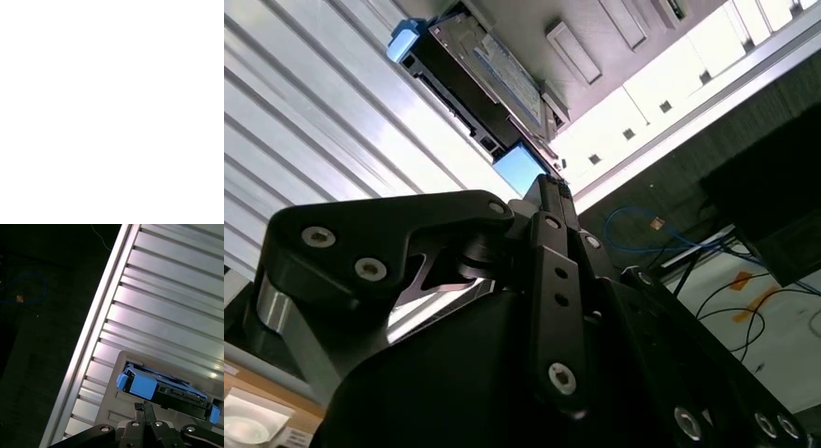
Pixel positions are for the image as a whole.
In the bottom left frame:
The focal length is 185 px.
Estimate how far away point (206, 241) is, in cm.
36.8
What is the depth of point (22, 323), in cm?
118.7
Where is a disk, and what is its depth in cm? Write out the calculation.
Pixel: (174, 393)
Edges: (120, 374), (219, 410)
Apparent size = √((219 - 120)² + (410 - 374)²) = 105 px
Physical size ≈ 11.5 cm
Distance from the camera = focal length × physical size / apparent size = 185 × 11.5 / 105 = 20.3 cm
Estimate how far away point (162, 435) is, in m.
0.10
